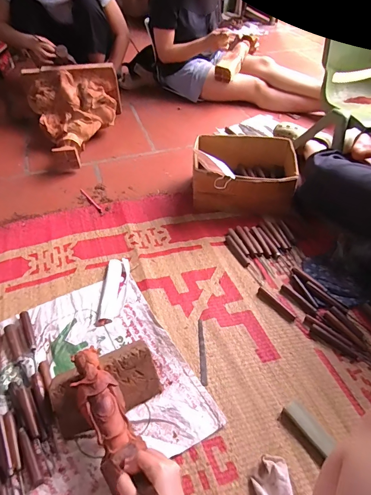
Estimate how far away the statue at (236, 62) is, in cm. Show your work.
Edge pixels: (252, 35), (219, 81)
True size across the view ≈ 28.3 cm
Apparent size = √((252 - 219)² + (81 - 35)²) = 57 px
Focal length ≈ 340 px
Distance from the camera = focal length · true size / apparent size = 340 · 28.3 / 57 = 168.8 cm
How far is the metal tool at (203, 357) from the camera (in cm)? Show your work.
Edge pixels: (200, 319), (204, 386)
True size across the view ≈ 15.8 cm
Apparent size = √((204 - 200)² + (386 - 319)²) = 67 px
Distance from the camera = focal length · true size / apparent size = 340 · 15.8 / 67 = 80.2 cm
